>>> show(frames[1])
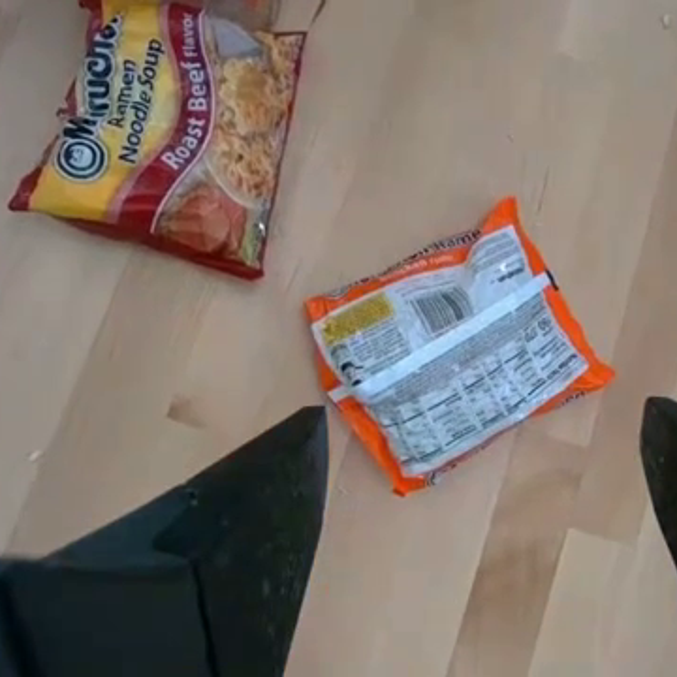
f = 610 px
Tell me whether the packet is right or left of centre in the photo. right
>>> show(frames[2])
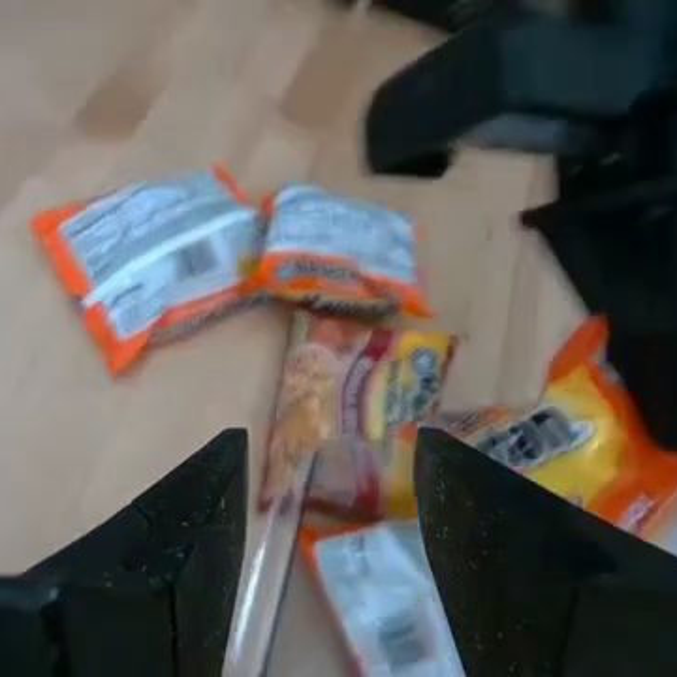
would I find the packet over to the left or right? left
